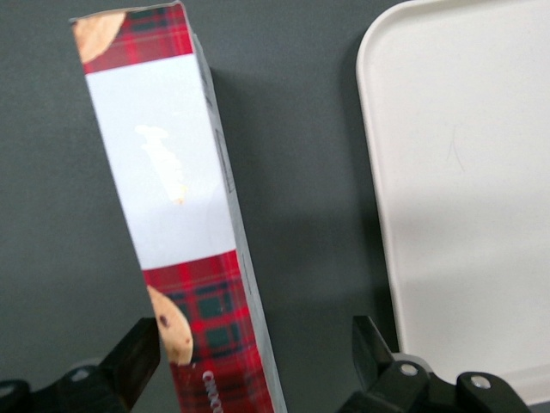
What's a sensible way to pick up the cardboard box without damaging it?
Grip its long sides gently, without crushing it

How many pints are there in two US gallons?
16 pints

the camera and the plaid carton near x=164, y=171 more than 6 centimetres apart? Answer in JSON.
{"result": true}

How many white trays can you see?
Just one

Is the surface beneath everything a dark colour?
Yes, dark grey

